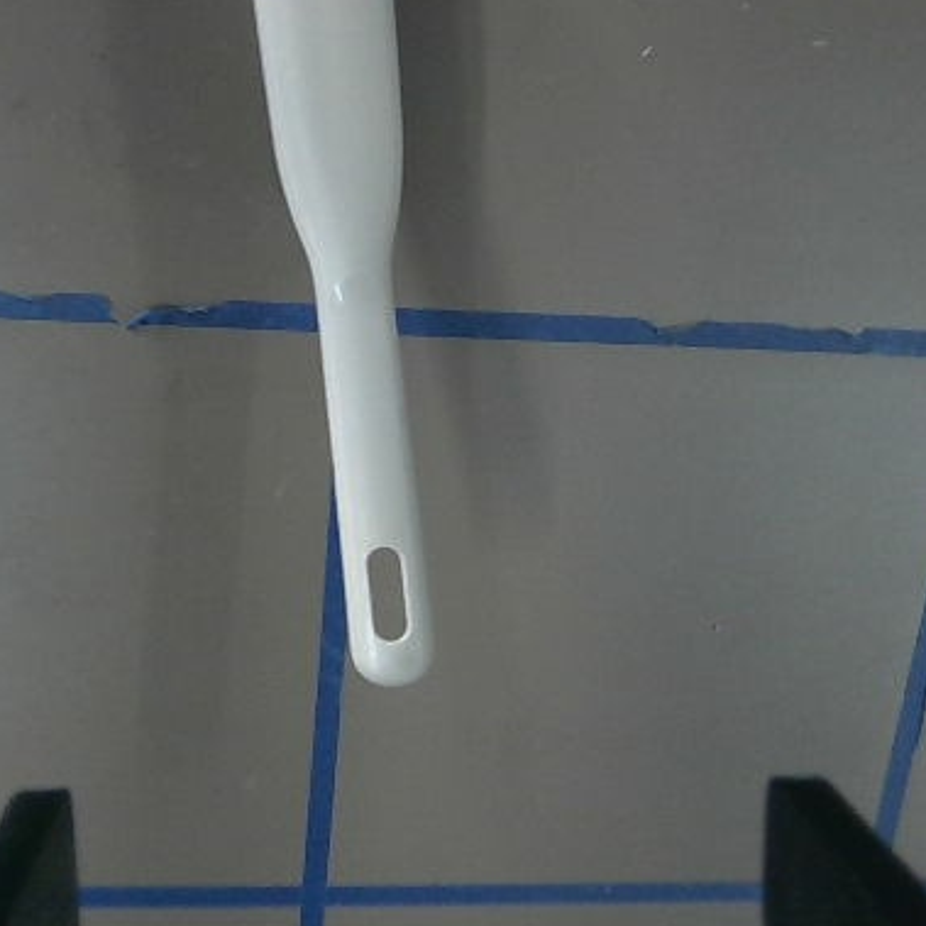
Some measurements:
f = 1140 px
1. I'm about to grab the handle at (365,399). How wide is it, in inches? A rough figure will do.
1 in.
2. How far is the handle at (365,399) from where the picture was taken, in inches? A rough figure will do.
13 in.
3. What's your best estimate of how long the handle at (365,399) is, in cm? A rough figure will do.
12 cm.
